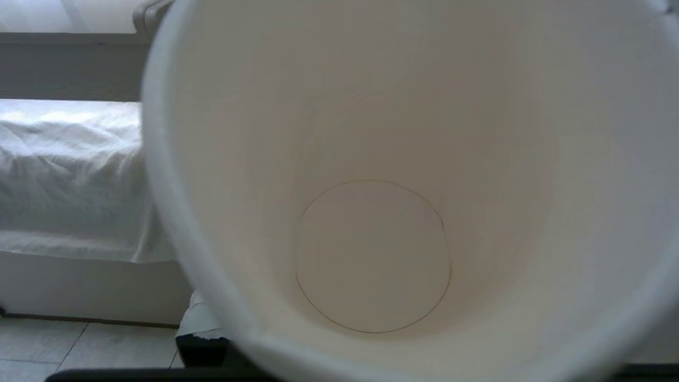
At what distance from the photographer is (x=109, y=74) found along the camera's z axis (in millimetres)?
504

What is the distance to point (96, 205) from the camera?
81.0 cm

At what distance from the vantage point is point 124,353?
3.399 ft

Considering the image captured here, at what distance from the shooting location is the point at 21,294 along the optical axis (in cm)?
100.2

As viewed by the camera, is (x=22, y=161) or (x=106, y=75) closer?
(x=106, y=75)

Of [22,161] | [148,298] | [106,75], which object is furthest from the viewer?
[148,298]

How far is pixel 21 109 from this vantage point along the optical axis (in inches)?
34.26

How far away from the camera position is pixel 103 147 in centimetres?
80.0

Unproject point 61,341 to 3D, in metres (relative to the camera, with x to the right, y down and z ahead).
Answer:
(-0.875, 0.473, 1.062)

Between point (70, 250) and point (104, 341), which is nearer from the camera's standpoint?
point (70, 250)

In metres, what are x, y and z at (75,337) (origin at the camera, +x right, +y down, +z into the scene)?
(-0.838, 0.463, 1.070)

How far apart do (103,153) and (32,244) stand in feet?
0.97

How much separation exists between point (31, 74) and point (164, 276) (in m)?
0.53

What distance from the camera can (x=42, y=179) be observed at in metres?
0.81

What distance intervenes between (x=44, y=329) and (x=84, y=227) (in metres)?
0.55

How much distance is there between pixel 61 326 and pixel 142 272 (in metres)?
0.51

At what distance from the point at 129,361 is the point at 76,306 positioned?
9.35 inches

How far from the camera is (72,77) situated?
0.51 meters

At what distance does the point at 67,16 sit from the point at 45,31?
2.57 inches

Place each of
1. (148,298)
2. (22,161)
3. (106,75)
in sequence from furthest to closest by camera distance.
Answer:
(148,298)
(22,161)
(106,75)

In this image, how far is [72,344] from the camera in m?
1.06

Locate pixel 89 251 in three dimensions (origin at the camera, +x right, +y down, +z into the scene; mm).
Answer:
(-601, 144, 812)

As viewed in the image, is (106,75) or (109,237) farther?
(109,237)
